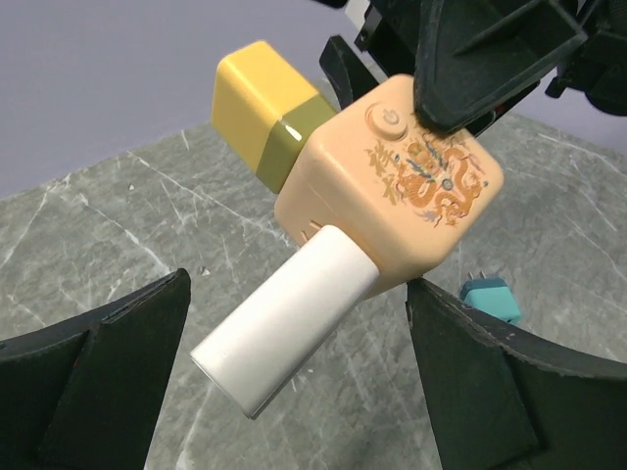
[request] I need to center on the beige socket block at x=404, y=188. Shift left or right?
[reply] right
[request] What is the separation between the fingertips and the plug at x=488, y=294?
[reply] roughly 28.1 cm
